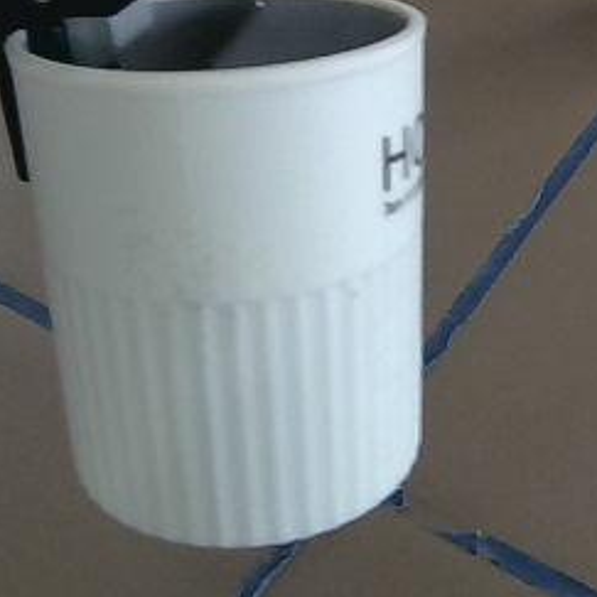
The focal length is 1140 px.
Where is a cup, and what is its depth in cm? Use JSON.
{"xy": [222, 146], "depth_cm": 19.0}
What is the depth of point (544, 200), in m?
0.55
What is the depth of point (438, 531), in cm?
40.9
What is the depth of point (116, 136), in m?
0.19
